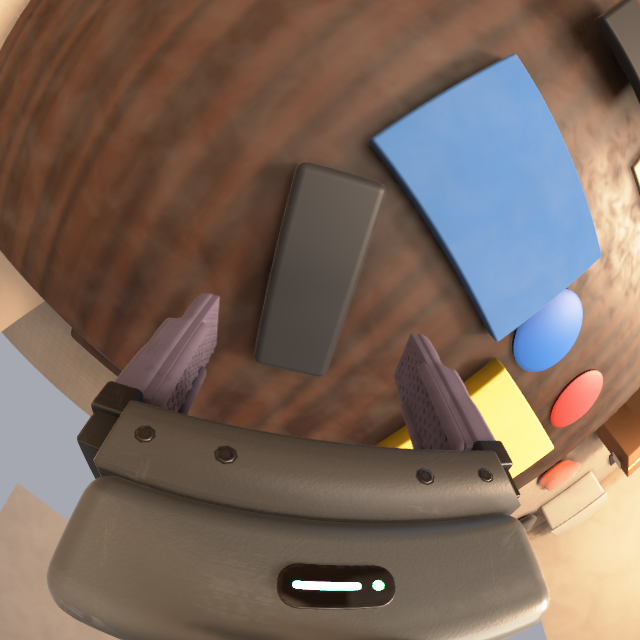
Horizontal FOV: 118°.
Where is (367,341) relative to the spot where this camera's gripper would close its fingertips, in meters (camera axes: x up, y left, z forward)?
(-0.011, -0.049, 0.138)

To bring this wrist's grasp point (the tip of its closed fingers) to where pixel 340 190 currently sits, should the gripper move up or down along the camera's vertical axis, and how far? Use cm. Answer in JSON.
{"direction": "up", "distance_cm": 10.2}

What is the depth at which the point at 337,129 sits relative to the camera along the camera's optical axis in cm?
20.7

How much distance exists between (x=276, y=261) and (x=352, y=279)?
61 millimetres

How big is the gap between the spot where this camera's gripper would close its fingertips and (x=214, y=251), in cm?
14.6

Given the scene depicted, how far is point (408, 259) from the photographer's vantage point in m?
0.255

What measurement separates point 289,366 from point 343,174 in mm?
168

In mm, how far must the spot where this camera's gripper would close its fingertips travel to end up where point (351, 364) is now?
157

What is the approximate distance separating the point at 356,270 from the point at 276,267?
2.44 inches

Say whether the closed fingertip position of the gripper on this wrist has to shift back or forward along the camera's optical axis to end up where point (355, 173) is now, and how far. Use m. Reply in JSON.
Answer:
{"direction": "forward", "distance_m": 0.070}

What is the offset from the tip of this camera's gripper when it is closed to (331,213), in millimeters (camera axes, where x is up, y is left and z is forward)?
(87, -12, 64)

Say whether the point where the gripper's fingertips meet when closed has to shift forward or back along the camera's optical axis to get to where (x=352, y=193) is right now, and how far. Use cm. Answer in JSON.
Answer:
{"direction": "forward", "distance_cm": 5.7}

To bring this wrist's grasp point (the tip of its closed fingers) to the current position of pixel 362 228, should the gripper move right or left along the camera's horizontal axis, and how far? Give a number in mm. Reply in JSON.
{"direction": "right", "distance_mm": 35}

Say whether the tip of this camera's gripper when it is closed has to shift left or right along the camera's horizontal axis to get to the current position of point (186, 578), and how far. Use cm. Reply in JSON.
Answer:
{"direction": "left", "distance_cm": 1.6}

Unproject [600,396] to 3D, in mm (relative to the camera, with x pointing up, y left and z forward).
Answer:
(-124, -453, 346)

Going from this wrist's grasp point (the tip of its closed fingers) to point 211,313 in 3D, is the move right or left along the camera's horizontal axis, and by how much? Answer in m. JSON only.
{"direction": "left", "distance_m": 0.044}

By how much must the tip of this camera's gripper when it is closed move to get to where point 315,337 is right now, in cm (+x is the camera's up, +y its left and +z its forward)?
(-0.5, 0.0, 11.0)

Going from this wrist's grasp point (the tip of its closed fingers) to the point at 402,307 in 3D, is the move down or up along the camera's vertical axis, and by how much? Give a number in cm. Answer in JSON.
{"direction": "up", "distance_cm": 2.1}

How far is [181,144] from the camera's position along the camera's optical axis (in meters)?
0.208

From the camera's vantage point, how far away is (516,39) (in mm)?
155
